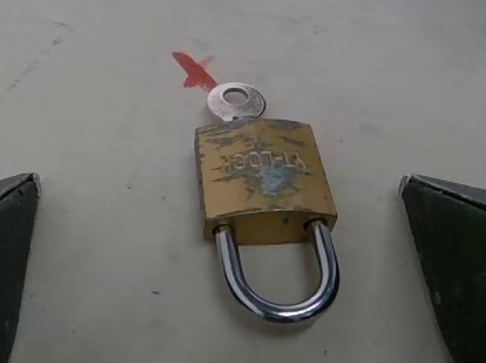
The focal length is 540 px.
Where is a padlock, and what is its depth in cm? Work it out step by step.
Location: (265, 191)
Edges: (202, 209), (331, 195)
Apparent span = √((331 - 202)² + (209 - 195)²) = 130 px
Physical span ≈ 2.2 cm
Depth = focal length · physical span / apparent span = 540 · 2.2 / 130 = 9.1 cm
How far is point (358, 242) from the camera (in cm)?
9.7
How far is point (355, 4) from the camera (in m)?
0.14
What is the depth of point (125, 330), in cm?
8.8
